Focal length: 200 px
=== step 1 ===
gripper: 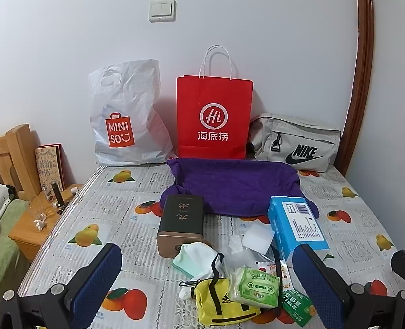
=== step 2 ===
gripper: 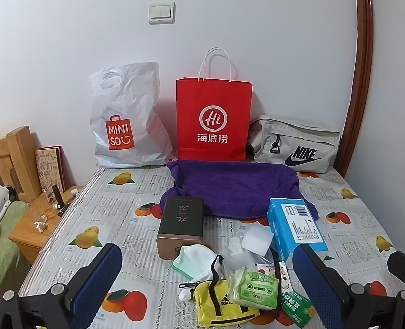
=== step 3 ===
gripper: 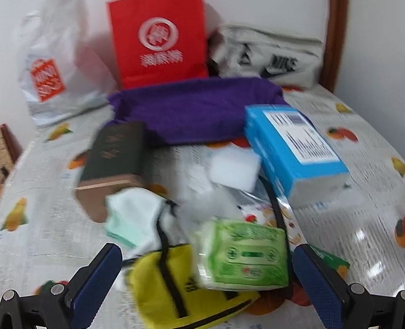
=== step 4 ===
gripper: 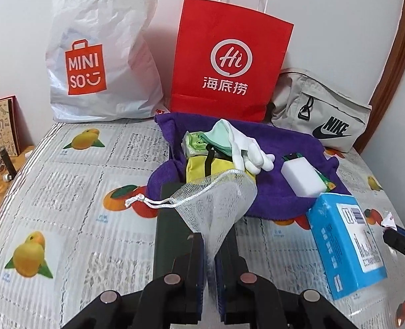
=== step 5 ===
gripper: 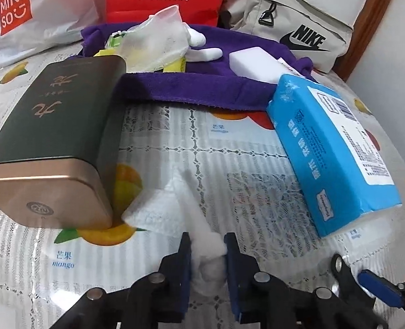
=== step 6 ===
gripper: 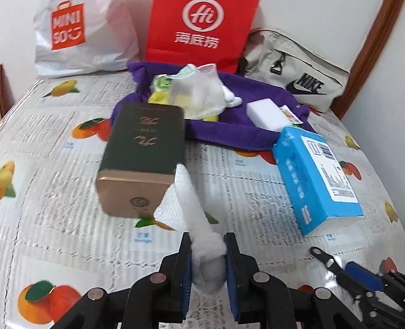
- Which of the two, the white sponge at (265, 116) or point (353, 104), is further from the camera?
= point (353, 104)
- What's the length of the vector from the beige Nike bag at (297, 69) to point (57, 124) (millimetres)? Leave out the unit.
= 544
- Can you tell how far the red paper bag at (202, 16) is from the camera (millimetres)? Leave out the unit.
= 364
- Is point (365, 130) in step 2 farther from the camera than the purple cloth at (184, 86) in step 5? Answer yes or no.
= Yes.
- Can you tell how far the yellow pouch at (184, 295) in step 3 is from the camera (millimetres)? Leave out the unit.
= 137
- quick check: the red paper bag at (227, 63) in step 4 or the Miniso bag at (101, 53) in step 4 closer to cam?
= Miniso bag
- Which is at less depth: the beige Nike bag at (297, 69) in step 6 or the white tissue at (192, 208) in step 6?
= white tissue
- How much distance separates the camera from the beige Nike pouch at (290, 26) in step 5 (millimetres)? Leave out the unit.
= 336
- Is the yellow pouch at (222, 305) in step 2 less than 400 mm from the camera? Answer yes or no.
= Yes.
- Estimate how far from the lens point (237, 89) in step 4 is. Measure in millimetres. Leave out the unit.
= 425
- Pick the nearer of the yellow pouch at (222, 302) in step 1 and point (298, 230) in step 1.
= yellow pouch at (222, 302) in step 1
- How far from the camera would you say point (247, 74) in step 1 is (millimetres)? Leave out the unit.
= 671
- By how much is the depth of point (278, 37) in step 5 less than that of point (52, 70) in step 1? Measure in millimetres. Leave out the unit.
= 251
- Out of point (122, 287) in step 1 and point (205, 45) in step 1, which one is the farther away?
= point (205, 45) in step 1
